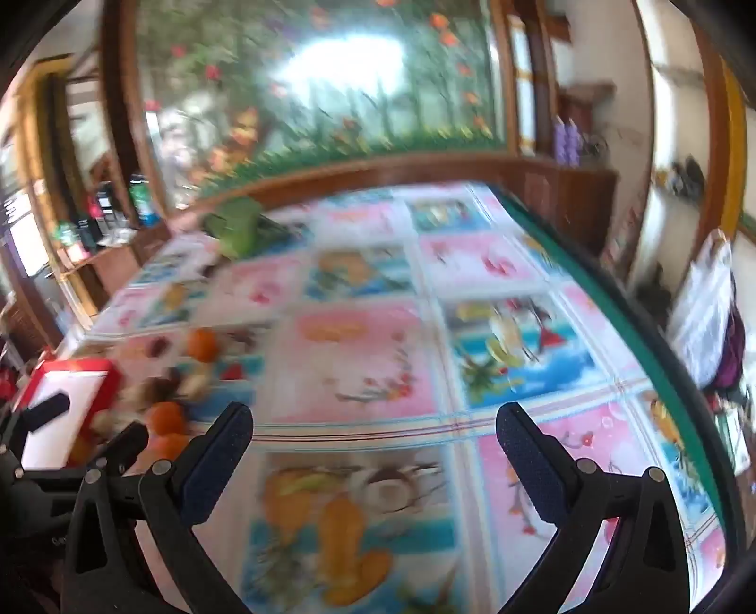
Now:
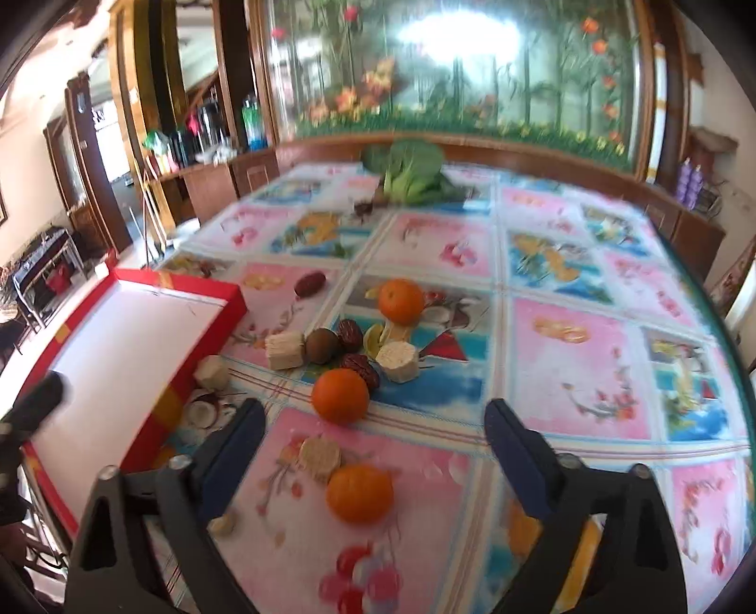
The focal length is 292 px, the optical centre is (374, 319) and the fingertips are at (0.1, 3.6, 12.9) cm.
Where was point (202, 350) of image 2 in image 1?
[93, 408]
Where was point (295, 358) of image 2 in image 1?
[142, 401]
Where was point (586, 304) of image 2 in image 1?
[376, 299]
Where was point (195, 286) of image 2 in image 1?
[91, 365]
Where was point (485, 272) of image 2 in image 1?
[281, 301]
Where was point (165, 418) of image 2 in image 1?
[79, 458]
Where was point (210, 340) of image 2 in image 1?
[99, 401]
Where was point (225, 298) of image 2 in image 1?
[106, 370]
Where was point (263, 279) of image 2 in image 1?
[133, 350]
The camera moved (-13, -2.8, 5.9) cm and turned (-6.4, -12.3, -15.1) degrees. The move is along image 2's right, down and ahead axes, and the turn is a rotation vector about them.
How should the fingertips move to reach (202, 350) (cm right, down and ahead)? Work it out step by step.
Same point in image 1: (93, 408)
Lens distortion: too large to triangulate
Depth by eye: about 19.8 cm
Right of the camera: about -13.4 cm
Down from the camera: about 2.4 cm
From the fingertips = (right, down, depth) - fingertips = (-13.4, 2.4, 19.8) - (0.1, 3.6, 12.9) = (-13.5, -1.2, 6.9) cm
Is that point where the fingertips would close? no
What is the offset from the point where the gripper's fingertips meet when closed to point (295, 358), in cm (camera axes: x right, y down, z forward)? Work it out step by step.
Same point in image 1: (142, 401)
Lens distortion: too large to triangulate
Depth by eye: about 19.1 cm
Right of the camera: about -5.4 cm
Down from the camera: about 2.7 cm
From the fingertips = (right, down, depth) - fingertips = (-5.4, 2.7, 19.1) - (0.1, 3.6, 12.9) = (-5.5, -0.9, 6.2) cm
Is that point where the fingertips would close? no
